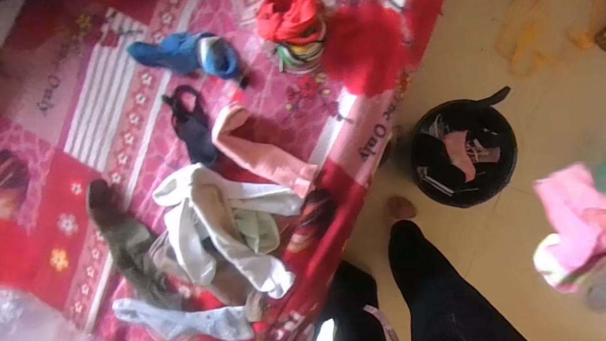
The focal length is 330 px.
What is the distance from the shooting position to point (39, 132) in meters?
0.62

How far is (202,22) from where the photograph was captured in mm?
568

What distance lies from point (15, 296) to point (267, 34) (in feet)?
2.17

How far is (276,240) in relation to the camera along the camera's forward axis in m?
0.57

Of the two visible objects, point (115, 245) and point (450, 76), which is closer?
point (115, 245)

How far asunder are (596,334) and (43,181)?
1413 millimetres

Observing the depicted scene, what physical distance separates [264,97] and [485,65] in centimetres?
86.2

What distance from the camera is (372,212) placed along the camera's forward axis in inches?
48.21

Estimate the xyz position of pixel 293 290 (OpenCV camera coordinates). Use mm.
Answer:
(-17, 216, 594)

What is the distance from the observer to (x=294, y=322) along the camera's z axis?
604mm

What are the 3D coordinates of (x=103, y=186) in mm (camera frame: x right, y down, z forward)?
(-354, 28, 585)

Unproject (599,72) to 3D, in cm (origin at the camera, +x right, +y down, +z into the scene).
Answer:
(96.3, -31.9, 107.4)

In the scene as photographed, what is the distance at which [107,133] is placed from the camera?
1.989 ft

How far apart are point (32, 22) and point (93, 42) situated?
0.11m

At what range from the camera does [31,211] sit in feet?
2.08

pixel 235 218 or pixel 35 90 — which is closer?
pixel 235 218

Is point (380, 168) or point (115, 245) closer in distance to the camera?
point (115, 245)

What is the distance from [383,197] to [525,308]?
0.54m

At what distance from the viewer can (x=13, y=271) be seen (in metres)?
0.65

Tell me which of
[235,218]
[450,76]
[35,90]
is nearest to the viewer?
[235,218]

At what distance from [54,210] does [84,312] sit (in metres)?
0.20

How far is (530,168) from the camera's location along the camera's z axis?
3.439 ft

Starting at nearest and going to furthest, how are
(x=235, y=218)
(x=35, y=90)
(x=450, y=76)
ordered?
(x=235, y=218), (x=35, y=90), (x=450, y=76)
